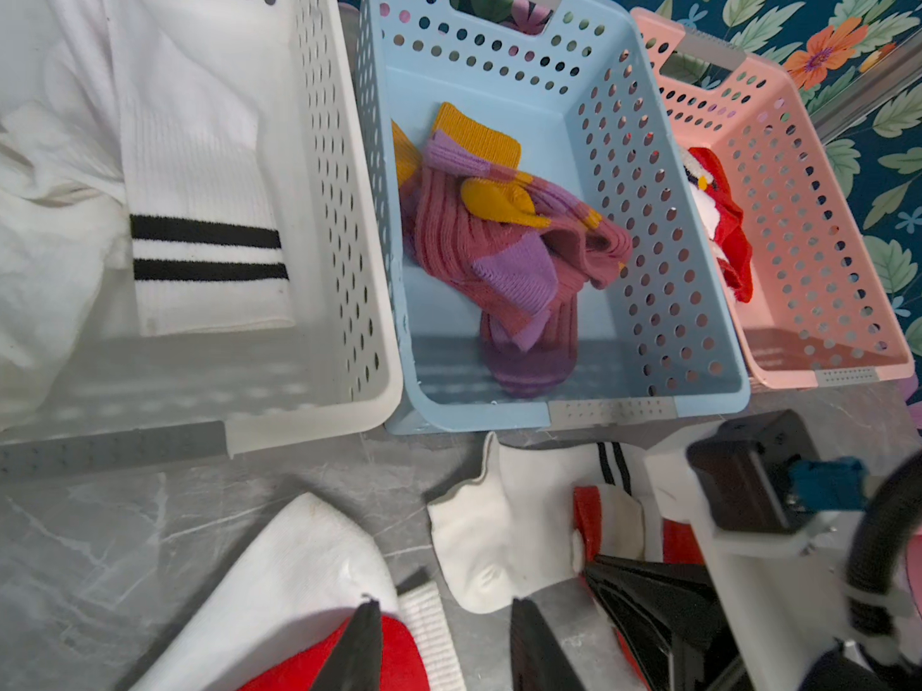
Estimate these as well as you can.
> In the camera image, is the blue basket at pixel <560, 88> up or down from the white sock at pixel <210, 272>?
Up
> If the gripper wants to steer clear of the white sock, which way should it move laterally?
Right
> right or left: to end up in the horizontal centre of the frame, which way does the white basket at pixel <311, 380> move?
Right
> In the wrist camera image, does the white sock need to be moved right or left to be at the blue basket at pixel <560, 88>?
Right
> With the white sock as the reference, is the white basket at pixel <311, 380> down or up on screen?
Down
